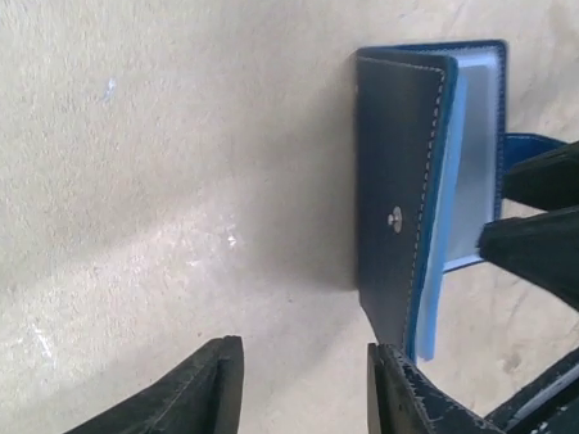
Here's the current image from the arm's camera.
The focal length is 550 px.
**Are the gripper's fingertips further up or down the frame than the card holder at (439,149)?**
In the frame, the gripper's fingertips appear further down.

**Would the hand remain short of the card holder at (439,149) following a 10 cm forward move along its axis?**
no

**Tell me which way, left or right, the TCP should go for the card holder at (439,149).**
Right, that's it.

